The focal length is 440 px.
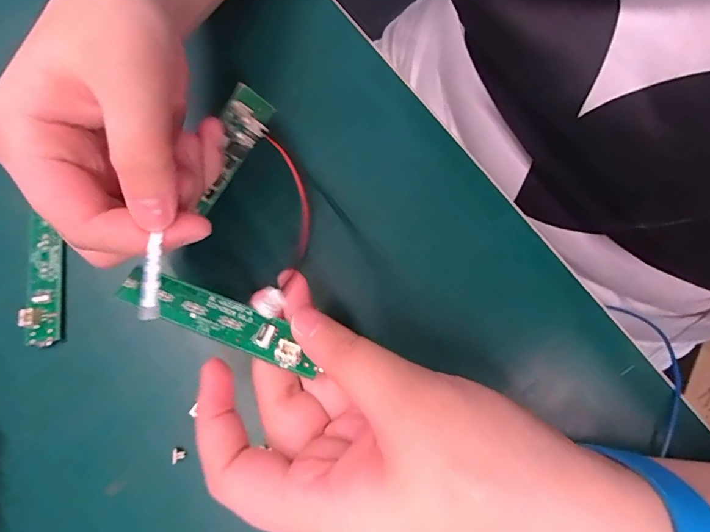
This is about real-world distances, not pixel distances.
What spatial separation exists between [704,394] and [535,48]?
0.58m

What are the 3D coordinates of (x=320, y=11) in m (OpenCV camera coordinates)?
(-0.022, -0.158, 0.271)

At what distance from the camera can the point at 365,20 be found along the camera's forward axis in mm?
557

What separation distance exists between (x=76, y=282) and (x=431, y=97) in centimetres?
28.5

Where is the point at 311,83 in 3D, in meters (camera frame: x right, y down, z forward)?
(-0.028, -0.115, 0.275)

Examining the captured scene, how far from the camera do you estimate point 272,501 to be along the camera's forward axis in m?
0.13

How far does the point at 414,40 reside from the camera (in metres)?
0.37

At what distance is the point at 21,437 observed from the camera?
204mm

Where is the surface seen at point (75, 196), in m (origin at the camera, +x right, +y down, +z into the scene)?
(-0.091, -0.023, 0.139)

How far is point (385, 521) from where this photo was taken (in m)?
0.12

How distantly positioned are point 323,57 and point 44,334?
22.2 centimetres

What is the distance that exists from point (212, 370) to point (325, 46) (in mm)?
216

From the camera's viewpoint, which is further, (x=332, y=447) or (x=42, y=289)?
(x=42, y=289)

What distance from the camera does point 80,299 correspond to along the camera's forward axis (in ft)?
0.73

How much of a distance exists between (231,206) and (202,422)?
0.385 feet

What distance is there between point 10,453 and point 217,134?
0.18 metres

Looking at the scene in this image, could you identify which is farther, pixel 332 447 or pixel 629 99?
pixel 629 99

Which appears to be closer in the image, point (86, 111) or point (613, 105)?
point (86, 111)

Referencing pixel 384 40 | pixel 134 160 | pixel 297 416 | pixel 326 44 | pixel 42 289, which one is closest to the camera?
pixel 134 160

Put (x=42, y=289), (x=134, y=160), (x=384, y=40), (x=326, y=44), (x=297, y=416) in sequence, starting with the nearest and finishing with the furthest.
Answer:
1. (x=134, y=160)
2. (x=297, y=416)
3. (x=42, y=289)
4. (x=326, y=44)
5. (x=384, y=40)

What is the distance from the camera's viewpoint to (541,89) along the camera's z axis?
0.21 m

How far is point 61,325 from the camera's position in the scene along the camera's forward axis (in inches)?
8.48

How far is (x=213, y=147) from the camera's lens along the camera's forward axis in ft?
0.61
